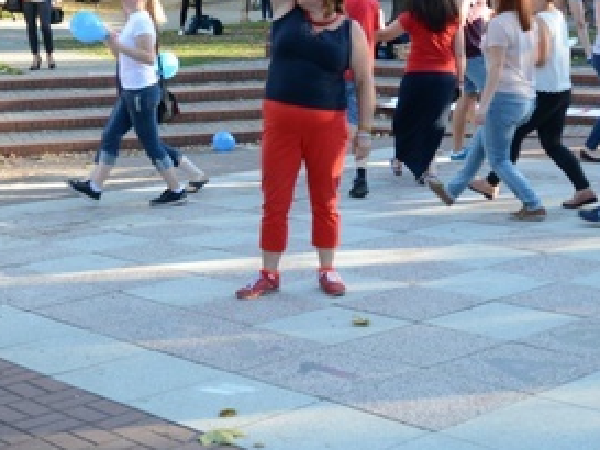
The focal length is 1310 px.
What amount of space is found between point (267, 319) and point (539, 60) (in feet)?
11.5

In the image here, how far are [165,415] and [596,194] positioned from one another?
18.4 ft

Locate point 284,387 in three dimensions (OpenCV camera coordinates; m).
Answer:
(-0.07, 0.70, 5.77)

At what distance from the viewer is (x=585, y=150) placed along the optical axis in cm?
1230

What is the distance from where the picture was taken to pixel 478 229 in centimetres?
920

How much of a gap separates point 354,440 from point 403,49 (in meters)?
15.5

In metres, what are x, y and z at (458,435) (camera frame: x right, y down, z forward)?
(0.61, 0.81, 5.14)

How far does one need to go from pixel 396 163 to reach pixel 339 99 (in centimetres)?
433

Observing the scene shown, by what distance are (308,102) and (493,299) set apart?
1.47 metres

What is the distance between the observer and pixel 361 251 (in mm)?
8526

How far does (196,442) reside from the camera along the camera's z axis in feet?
16.9

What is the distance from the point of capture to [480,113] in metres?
9.78

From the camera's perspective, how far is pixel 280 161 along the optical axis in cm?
706

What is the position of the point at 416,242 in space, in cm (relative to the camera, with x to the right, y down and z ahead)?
(77, 11, 879)

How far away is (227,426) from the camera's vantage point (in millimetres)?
5302

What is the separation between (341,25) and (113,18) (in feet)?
81.9

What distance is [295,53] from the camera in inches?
275

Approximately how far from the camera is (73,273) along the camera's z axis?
8.15 meters
